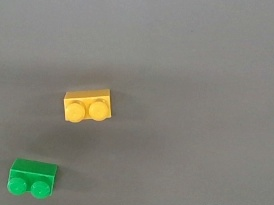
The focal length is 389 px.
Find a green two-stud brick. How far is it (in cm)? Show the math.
Pixel: (33, 178)
Edges: (8, 175), (54, 183)
Size in the image = sqrt((54 - 8)^2 + (183 - 175)^2) = 47 px
True size ≈ 6.4 cm
Distance from the camera = focal length * true size / size in the image = 389 * 6.4 / 47 = 53.0 cm
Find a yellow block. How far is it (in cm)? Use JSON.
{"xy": [89, 107], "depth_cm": 50.7}
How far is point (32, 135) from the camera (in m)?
0.563
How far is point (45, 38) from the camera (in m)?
0.537
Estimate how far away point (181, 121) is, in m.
0.568
